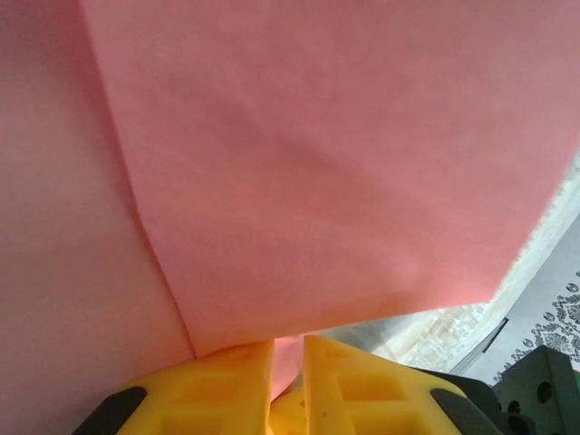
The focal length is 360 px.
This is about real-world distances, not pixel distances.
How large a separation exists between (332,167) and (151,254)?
3.9 cm

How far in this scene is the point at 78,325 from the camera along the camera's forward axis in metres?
0.054

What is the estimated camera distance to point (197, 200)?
0.062 m

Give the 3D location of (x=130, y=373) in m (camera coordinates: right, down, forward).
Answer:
(-0.028, 0.028, 0.065)

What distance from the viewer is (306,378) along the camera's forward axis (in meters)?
0.074

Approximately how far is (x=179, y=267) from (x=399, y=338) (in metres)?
0.153

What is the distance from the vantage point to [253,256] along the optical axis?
0.075 meters

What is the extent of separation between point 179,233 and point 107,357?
0.024 metres

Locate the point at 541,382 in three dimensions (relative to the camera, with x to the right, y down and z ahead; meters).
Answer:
(0.071, 0.045, 0.097)

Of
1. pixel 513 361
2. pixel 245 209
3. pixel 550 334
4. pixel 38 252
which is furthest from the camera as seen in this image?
pixel 513 361

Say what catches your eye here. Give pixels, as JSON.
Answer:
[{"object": "paper", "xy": [317, 181]}]

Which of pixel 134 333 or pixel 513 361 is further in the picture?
pixel 513 361

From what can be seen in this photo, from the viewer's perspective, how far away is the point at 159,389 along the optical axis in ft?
0.205

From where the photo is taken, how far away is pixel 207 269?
7.0 centimetres

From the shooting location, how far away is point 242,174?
2.54 inches

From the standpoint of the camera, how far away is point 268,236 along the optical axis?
2.92 inches

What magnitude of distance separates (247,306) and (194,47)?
53 millimetres
